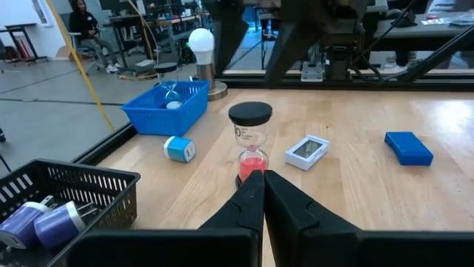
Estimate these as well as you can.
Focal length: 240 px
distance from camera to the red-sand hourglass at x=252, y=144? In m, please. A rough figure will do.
The red-sand hourglass at x=252, y=144 sits about 0.26 m away.
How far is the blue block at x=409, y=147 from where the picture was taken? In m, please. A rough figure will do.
0.31 m or so.
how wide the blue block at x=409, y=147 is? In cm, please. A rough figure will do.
Maybe 6 cm.
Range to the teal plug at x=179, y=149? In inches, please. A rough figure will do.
It's about 13 in away.
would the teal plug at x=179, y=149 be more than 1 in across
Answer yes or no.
Yes.
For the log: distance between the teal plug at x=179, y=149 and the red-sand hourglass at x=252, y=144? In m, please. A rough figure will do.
~0.12 m
